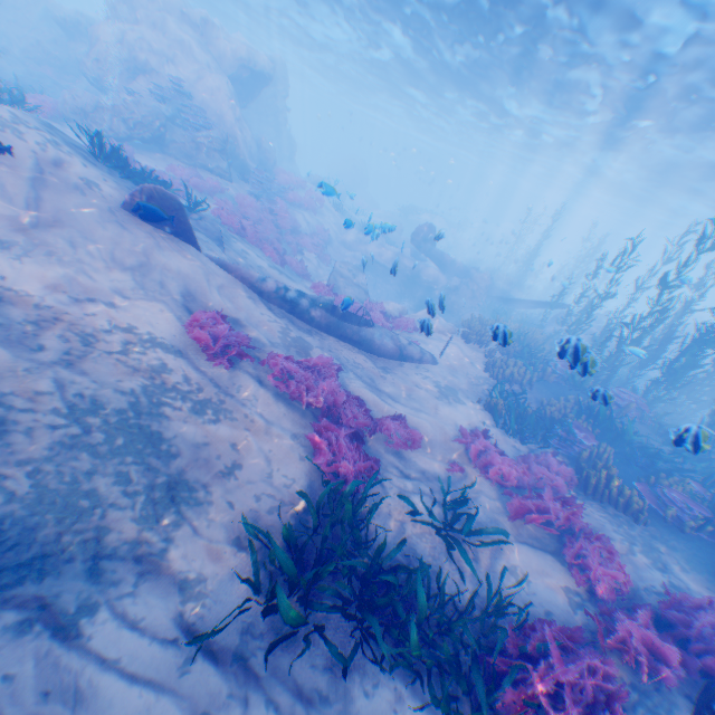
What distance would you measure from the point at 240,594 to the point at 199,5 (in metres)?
53.9

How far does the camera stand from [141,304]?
7.21 metres

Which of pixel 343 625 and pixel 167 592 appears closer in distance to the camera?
pixel 167 592

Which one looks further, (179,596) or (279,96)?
(279,96)

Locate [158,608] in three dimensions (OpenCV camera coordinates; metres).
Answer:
(-2.27, 2.86, 4.07)

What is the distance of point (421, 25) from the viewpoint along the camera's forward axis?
1998 cm

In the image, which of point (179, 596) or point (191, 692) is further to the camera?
point (179, 596)

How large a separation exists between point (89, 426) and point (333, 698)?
15.7 ft

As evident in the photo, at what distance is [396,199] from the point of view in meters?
60.5

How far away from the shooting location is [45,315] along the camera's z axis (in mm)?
6027

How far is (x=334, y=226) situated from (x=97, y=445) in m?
24.0

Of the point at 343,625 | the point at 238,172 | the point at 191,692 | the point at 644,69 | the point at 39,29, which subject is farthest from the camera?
the point at 39,29

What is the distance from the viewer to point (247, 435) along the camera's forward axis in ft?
21.7

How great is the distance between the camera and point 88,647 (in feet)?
11.7

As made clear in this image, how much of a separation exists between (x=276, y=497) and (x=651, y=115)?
25933 mm

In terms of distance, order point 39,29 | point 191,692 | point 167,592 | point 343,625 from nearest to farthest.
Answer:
point 191,692, point 167,592, point 343,625, point 39,29

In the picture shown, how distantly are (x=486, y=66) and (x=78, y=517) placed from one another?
28.4m

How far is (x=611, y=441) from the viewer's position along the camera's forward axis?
1124 centimetres

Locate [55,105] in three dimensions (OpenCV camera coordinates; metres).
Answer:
(-12.69, -10.58, 15.02)

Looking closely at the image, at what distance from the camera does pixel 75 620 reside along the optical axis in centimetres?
367

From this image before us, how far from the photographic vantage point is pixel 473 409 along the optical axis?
11.6m

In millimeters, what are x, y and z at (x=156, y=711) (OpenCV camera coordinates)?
(-1944, 3427, 3465)

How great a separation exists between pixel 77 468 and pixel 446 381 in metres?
10.4
